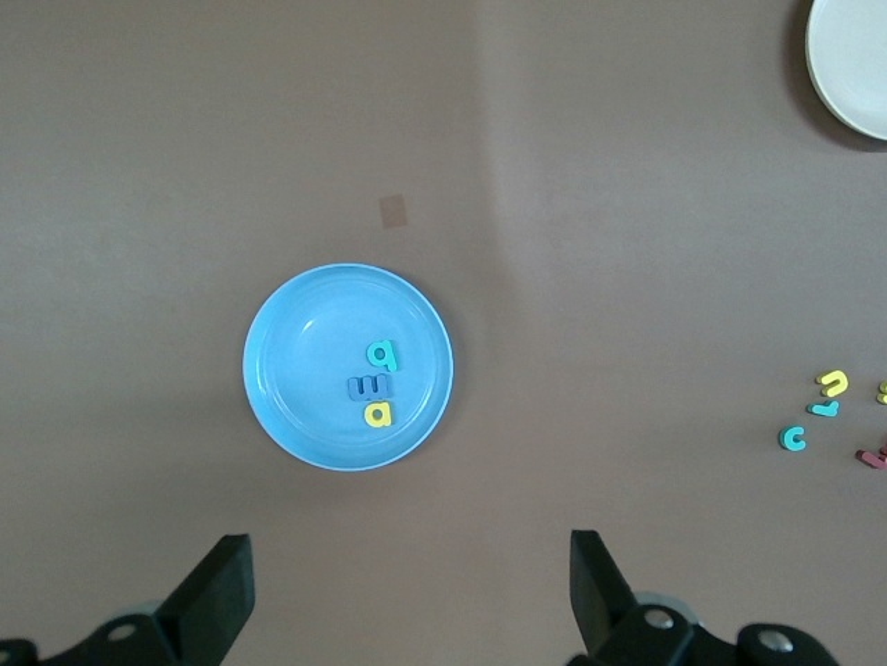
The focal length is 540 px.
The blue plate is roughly 0.198 m across.
